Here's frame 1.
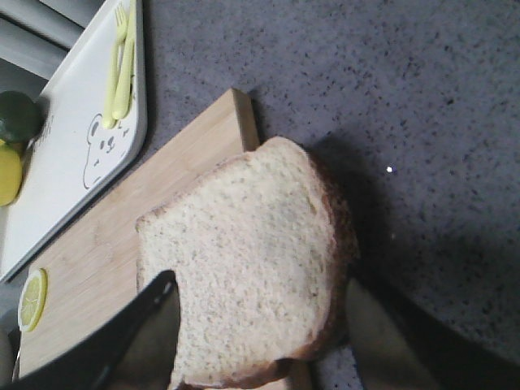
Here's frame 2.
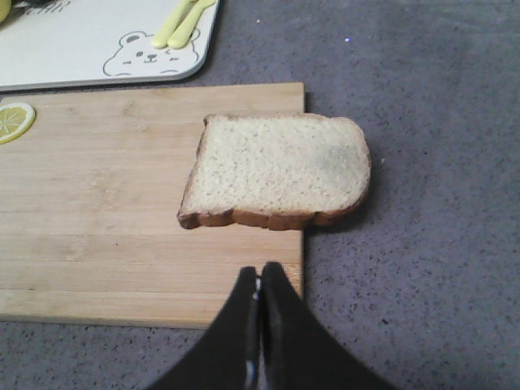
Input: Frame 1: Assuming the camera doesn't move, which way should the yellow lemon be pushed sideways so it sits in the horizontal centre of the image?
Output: right
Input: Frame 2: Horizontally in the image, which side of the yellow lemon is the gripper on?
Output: right
